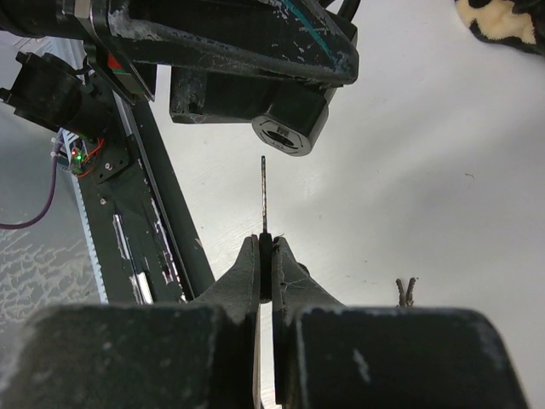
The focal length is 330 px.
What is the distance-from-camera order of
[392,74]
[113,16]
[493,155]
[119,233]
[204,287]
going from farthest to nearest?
[119,233] > [204,287] > [392,74] > [493,155] > [113,16]

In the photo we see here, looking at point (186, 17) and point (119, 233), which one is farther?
point (119, 233)

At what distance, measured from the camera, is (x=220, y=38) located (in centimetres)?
11.0

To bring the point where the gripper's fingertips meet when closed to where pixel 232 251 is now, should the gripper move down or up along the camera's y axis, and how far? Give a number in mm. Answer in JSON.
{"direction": "down", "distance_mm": 40}

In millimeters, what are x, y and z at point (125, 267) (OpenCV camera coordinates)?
(-201, 86, 454)

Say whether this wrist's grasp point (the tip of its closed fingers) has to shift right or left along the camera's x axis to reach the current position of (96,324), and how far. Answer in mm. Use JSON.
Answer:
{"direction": "left", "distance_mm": 16}

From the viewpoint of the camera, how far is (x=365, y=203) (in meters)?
0.367

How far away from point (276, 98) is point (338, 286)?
27.7 centimetres

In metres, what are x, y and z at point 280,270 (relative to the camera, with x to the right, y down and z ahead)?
(0.003, 0.020, 0.102)

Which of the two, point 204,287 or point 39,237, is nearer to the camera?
point 204,287

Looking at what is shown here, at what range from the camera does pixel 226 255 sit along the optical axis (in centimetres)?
41.2

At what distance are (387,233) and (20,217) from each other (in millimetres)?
578

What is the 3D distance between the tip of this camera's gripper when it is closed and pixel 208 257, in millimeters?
286

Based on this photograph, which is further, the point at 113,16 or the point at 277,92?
the point at 277,92

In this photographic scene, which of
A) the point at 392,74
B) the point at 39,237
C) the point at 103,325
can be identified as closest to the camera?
the point at 103,325

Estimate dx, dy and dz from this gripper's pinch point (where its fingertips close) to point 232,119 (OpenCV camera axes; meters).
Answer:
(-0.019, -0.062, 0.027)

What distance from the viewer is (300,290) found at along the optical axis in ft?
0.283

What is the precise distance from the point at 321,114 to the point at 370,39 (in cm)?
34.2

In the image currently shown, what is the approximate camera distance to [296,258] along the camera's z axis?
38.1 centimetres

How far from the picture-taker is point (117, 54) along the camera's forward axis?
0.106 m

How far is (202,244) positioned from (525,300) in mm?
351

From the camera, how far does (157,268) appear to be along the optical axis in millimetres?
440

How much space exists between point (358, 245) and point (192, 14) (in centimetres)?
29.9

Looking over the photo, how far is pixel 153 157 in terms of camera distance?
1.602ft

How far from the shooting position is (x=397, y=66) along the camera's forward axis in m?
0.387

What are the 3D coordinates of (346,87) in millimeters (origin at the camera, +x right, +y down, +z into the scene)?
(90, -144, 403)

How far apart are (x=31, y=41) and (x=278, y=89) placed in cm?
76.5
